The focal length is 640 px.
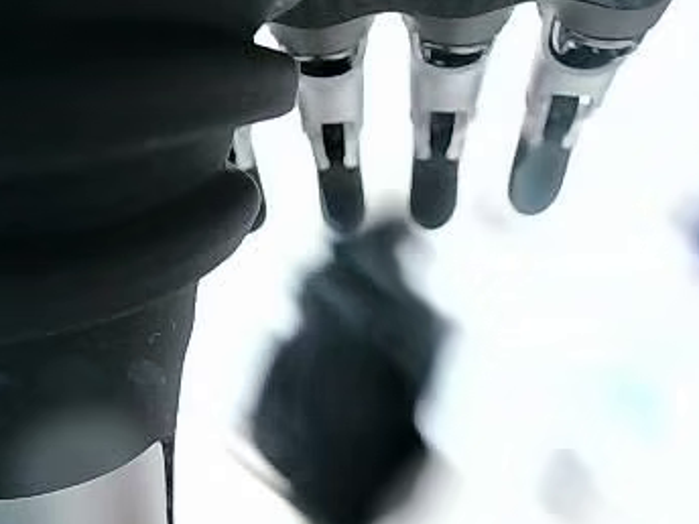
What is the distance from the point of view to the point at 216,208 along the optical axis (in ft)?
0.216

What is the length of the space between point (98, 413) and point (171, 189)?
0.024m

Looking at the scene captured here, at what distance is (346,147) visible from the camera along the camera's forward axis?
18.6 cm

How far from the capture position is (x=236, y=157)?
21.4cm

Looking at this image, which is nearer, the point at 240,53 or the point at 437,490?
the point at 240,53

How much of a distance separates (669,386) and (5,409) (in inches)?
12.06

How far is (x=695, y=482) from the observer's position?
0.294 meters

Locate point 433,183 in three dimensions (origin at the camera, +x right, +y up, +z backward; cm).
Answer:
(2.5, 2.2, -19.5)

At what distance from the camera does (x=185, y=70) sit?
0.057 m

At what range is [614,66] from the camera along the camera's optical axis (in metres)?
0.140

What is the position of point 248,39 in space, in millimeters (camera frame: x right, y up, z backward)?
(-9, 20, -65)

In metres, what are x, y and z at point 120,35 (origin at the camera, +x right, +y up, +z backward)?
(-0.017, 0.017, -0.053)

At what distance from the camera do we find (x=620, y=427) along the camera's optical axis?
0.314 metres

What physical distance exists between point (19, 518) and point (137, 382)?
0.021m

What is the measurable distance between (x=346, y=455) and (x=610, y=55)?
0.364m

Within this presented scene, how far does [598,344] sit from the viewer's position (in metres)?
0.325

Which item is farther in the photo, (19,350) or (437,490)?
(437,490)

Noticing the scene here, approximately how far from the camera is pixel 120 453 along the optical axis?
69 millimetres

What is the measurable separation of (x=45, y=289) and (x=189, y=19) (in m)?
0.026

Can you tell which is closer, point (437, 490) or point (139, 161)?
point (139, 161)
